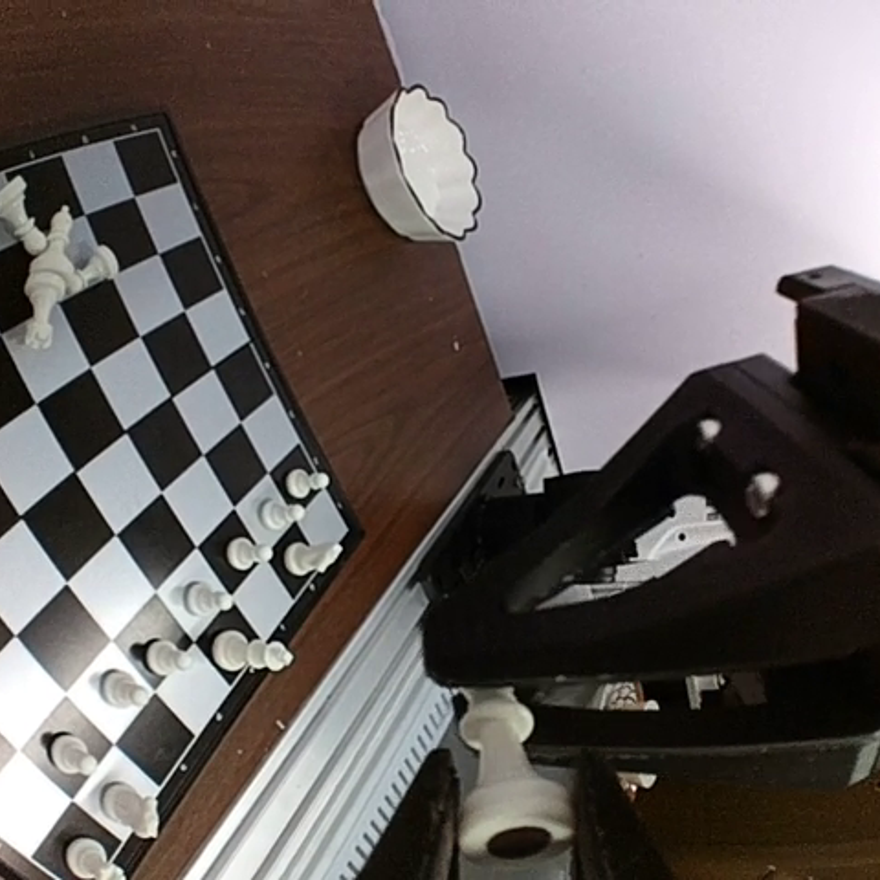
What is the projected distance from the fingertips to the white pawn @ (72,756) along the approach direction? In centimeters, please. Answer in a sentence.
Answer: In the gripper's forward direction, the gap from the tips to the white pawn @ (72,756) measures 5.1 cm.
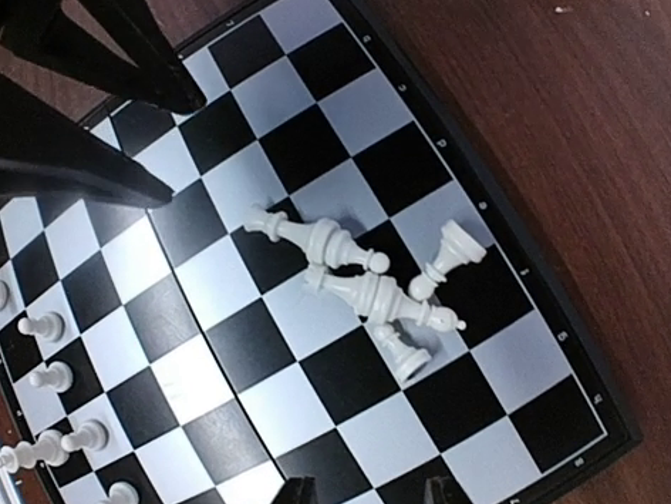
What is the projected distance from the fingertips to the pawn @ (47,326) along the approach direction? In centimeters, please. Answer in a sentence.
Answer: In the gripper's forward direction, the gap from the tips to the pawn @ (47,326) measures 10.9 cm.
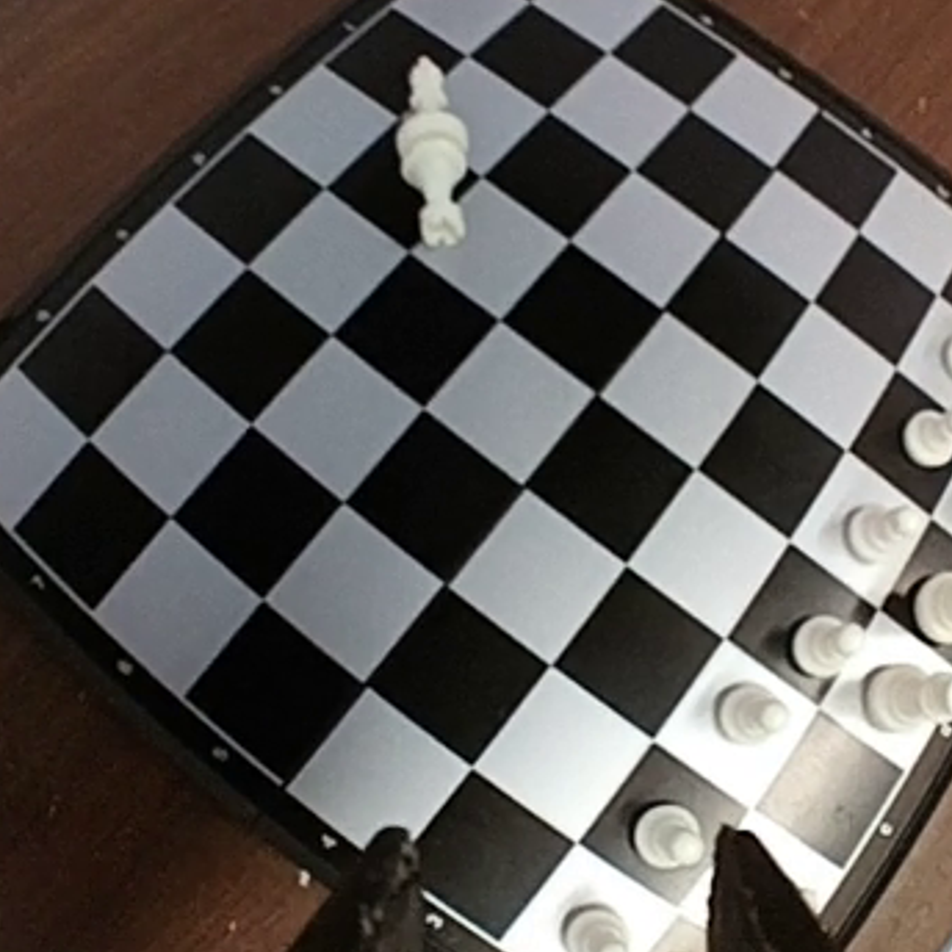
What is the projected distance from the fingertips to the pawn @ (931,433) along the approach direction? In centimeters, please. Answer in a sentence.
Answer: In the gripper's forward direction, the gap from the tips to the pawn @ (931,433) measures 15.7 cm.
